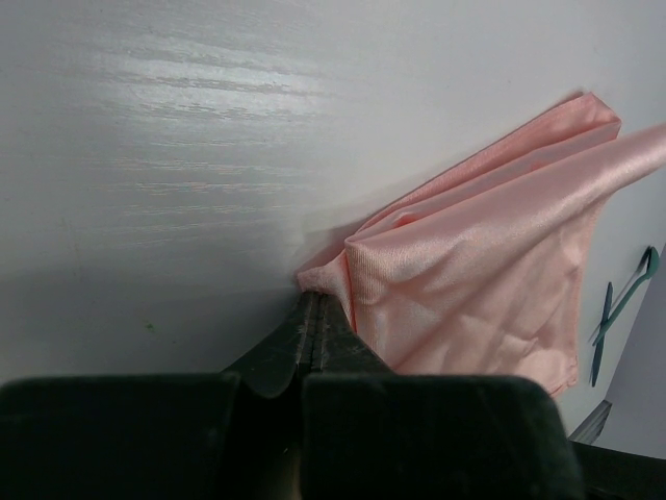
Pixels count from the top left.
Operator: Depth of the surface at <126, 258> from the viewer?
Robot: 0.104 m.
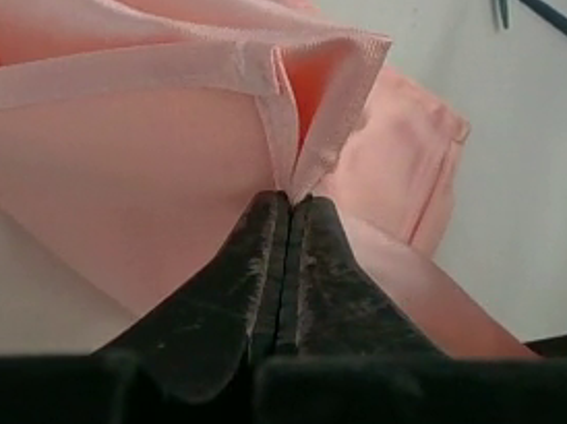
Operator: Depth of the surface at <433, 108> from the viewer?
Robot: 0.393 m.
